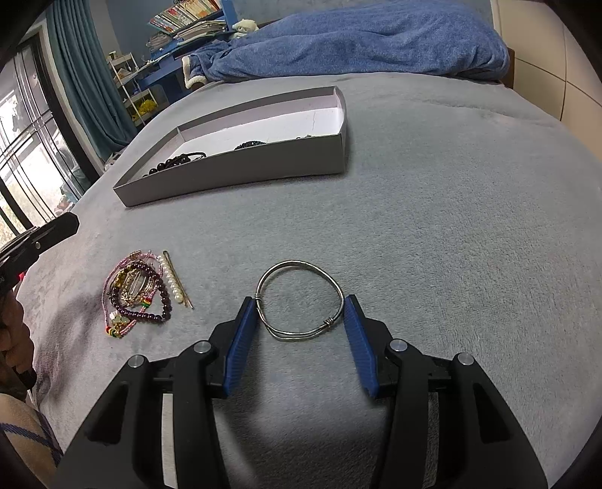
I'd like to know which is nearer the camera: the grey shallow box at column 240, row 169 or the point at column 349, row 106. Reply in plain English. The grey shallow box at column 240, row 169 sits closer.
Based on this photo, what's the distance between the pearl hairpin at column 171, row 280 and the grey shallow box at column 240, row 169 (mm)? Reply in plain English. I get 112 mm.
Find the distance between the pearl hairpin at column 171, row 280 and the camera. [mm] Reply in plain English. Looks like 145 mm.
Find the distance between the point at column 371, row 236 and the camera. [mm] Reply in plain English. 140 mm from the camera.
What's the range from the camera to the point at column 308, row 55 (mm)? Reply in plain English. Maybe 669 mm.
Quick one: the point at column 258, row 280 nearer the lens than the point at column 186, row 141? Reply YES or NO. YES
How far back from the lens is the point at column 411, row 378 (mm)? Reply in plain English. That's 56 mm.
